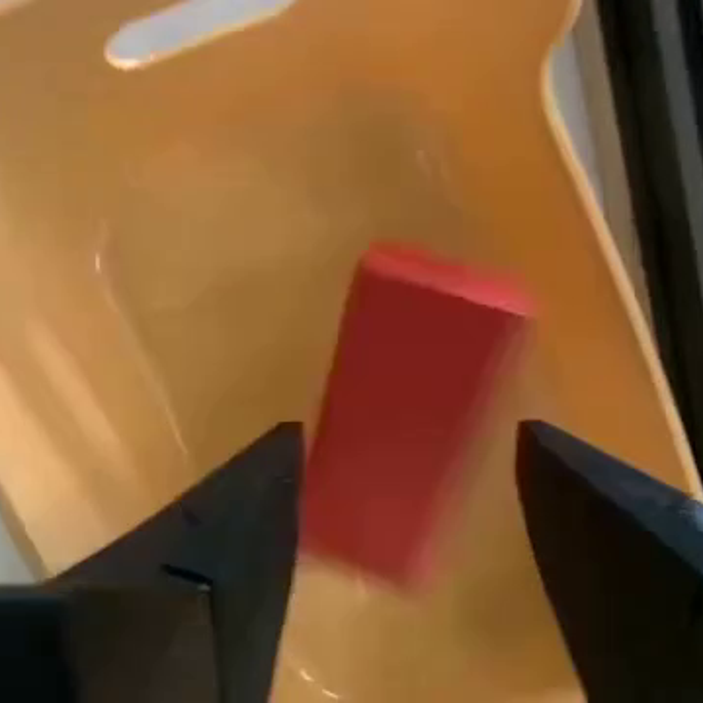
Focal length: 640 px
In the wrist camera image, the vertical offset of the red block from the gripper's pointing line is 0.009 meters up.
The approach-axis offset between the TCP and the red block is 0.010 meters.
